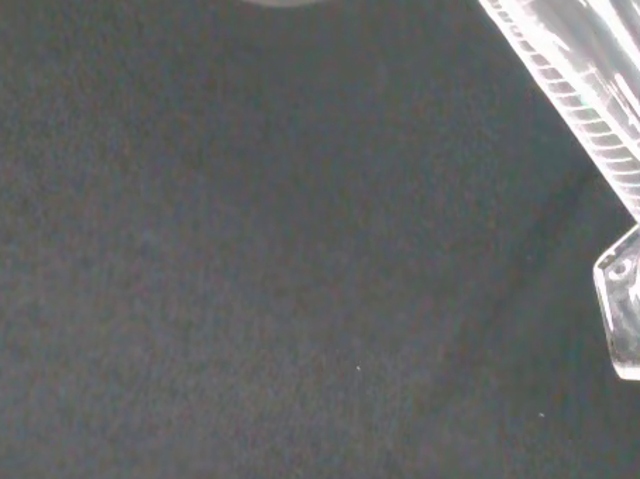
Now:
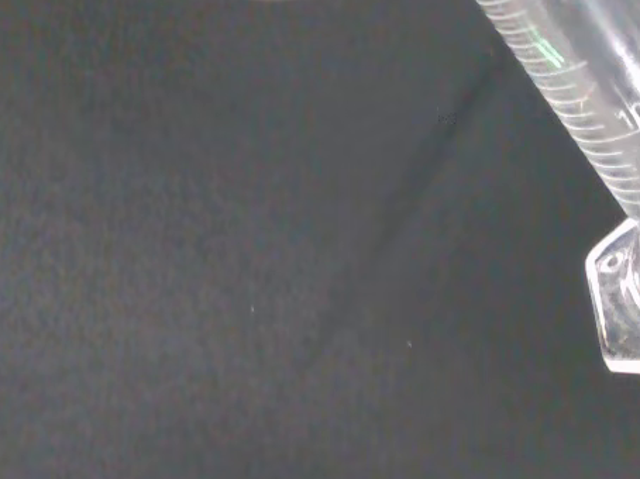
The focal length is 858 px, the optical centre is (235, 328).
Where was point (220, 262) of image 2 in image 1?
[321, 316]
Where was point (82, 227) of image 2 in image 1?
[176, 276]
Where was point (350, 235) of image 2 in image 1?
[466, 291]
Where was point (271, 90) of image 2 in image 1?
[378, 134]
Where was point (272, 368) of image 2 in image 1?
[379, 434]
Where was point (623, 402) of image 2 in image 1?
out of view
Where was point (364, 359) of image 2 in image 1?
[484, 429]
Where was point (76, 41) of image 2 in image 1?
[174, 86]
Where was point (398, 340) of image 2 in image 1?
[523, 409]
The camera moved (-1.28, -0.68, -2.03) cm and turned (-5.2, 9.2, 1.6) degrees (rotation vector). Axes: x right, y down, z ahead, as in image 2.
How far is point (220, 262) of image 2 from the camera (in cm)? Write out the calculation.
Match in image 1: (321, 316)
Lens distortion: small
Without the rotation = (321, 316) rotated by (5.2, -9.2, -1.6) degrees = (181, 237)
Shift in x = 181 - 220 = -39 px
Pixels from centre = 181 - 235 = -54 px
Depth = (focal length × move right - pixels from centre × move ahead) / shift = (858 × (-1.28) - (-54) × (-2.03)) / (-39) = (-1098.24 - 109.62) / (-39) = -1207.86 / (-39) = 31.0 cm
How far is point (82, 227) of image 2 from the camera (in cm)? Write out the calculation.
Match in image 1: (176, 276)
Lens distortion: small
Without the rotation = (176, 276) rotated by (5.2, -9.2, -1.6) degrees = (31, 198)
Shift in x = 31 - 82 = -51 px
Pixels from centre = 31 - 235 = -204 px
Depth = (focal length × move right - pixels from centre × move ahead) / shift = (858 × (-1.28) - (-204) × (-2.03)) / (-51) = (-1098.24 - 414.12) / (-51) = -1512.36 / (-51) = 29.7 cm
